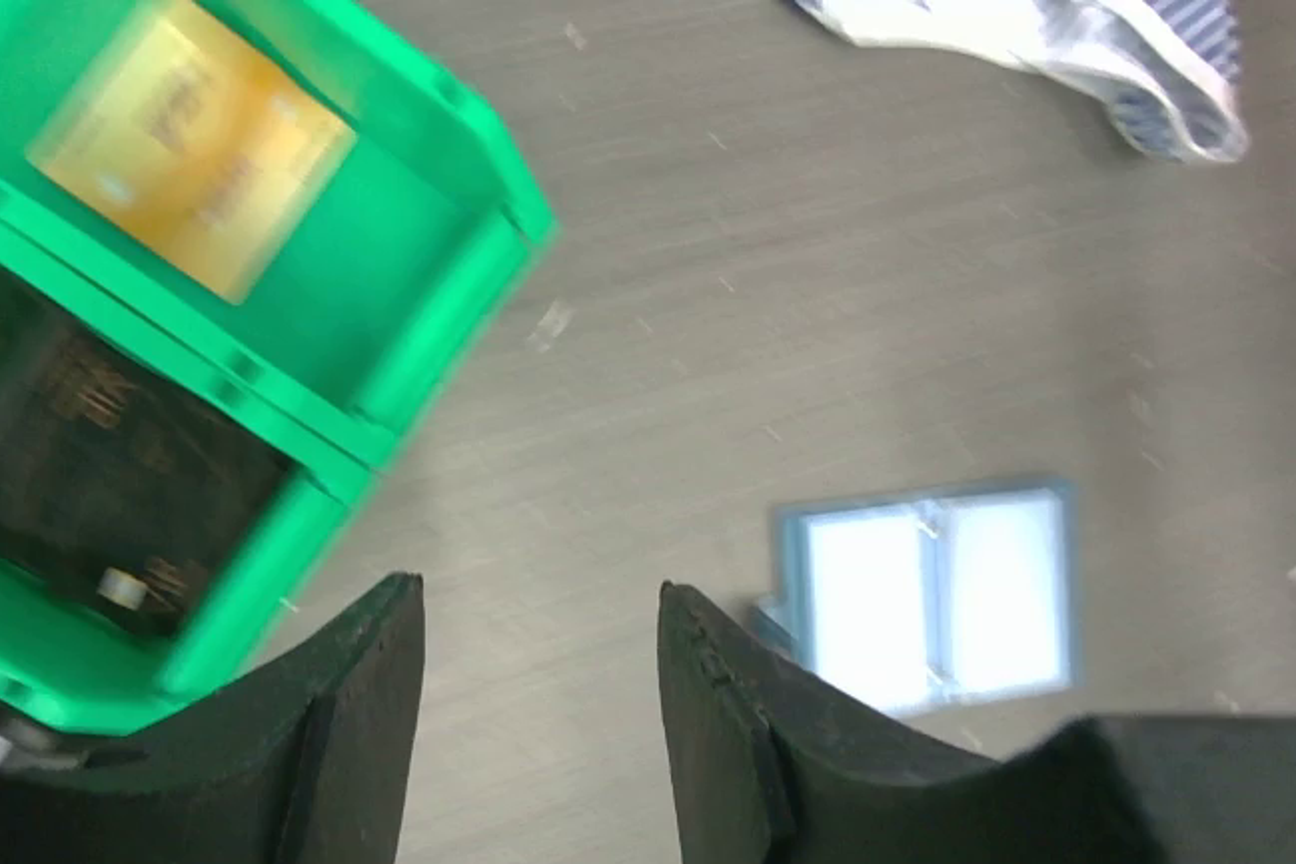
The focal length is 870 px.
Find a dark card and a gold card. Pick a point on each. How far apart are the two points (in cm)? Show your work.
Dark card: pixel (74, 449), depth ≈ 32.1 cm
Gold card: pixel (194, 150), depth ≈ 32.7 cm
Difference in the image plane ≈ 12.2 cm
Depth difference = 32.7 − 32.1 = 0.6 cm
Total distance = √(difference in the image plane² + depth difference²) = √(12.2² + 0.6²) = 12.2 cm
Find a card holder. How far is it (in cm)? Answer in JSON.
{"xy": [927, 599], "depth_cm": 40.7}
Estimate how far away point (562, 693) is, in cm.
38.2
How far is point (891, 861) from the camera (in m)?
0.05
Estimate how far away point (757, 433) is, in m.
0.39
